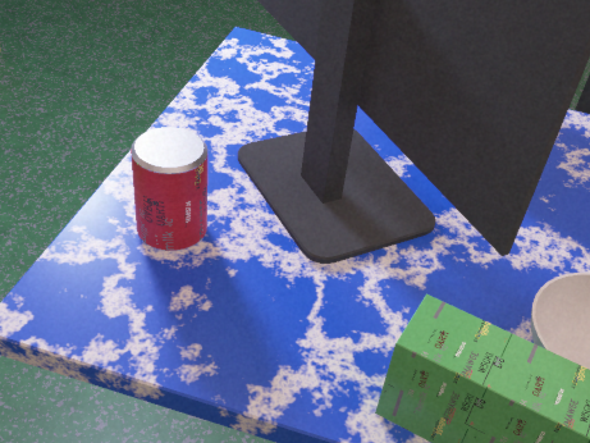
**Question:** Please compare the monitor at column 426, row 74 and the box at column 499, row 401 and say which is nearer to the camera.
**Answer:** The nearer one is the box.

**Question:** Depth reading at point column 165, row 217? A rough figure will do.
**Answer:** Close to 0.73 meters.

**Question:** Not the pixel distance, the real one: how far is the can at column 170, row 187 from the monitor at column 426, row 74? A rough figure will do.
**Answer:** About 0.26 meters.

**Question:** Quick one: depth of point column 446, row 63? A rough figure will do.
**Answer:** 0.61 meters.

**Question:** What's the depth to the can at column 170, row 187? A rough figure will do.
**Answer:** Close to 0.70 meters.

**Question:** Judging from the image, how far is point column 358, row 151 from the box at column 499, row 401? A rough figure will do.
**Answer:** Estimated: 0.44 meters.

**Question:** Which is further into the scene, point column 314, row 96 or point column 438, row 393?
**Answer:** Point column 314, row 96 is further.

